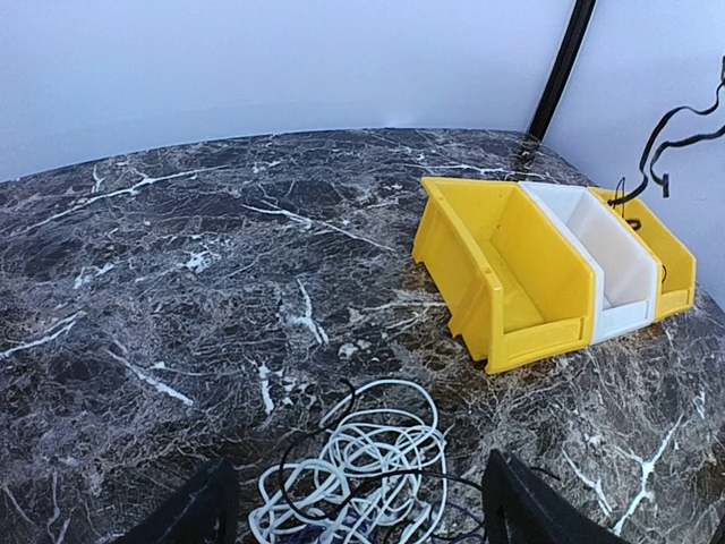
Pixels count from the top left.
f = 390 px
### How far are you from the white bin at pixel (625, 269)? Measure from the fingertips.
Around 40.8 centimeters

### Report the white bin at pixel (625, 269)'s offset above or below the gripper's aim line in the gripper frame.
Down by 5.5 centimeters

